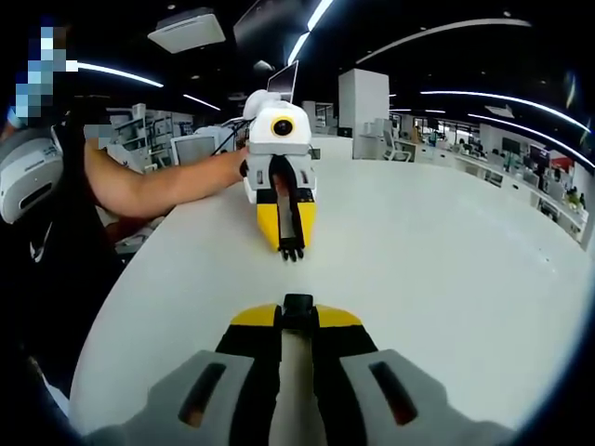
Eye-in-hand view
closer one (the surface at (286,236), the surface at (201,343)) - The surface at (201,343).
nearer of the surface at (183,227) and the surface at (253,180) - The surface at (253,180).
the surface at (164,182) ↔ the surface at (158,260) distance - 7 inches.
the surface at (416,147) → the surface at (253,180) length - 128 inches.
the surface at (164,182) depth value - 12 inches.
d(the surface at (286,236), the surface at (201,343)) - 6 inches.
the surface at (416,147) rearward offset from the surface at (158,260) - 93 inches.
